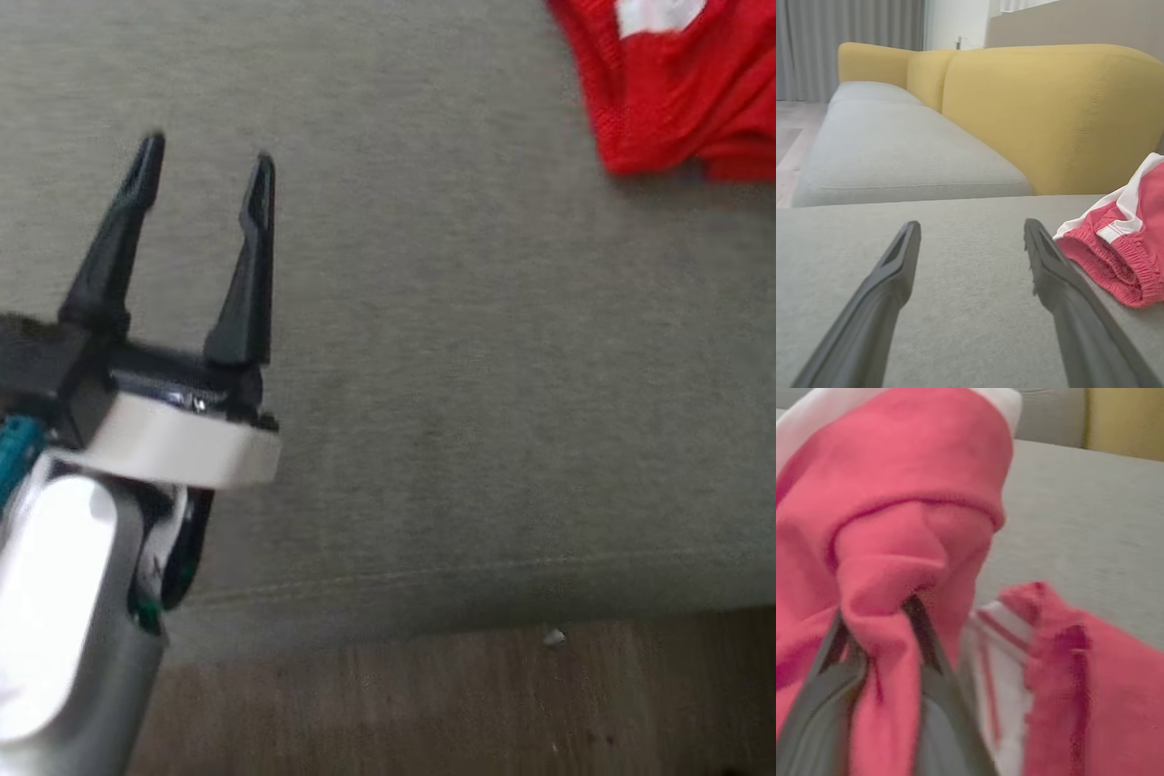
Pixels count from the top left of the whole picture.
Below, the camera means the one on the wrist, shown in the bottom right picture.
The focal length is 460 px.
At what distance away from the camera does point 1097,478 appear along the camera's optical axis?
0.308m

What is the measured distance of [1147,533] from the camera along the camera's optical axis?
27.4cm

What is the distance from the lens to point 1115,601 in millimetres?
233

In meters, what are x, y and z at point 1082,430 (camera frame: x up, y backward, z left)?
(0.162, -0.520, -0.118)

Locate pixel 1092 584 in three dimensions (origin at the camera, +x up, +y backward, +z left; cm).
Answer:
(-0.1, -23.7, -5.7)

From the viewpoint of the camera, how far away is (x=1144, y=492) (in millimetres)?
305

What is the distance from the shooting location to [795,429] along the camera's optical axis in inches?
4.80

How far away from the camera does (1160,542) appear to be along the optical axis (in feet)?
0.886

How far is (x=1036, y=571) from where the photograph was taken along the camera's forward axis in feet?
0.775

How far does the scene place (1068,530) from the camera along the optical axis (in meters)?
0.263
